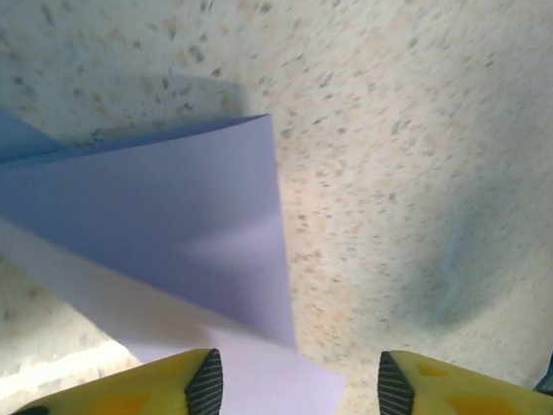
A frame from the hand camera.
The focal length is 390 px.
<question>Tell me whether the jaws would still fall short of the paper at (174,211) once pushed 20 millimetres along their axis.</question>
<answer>Yes.</answer>
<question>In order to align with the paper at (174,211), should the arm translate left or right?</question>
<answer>The paper at (174,211)? left.</answer>
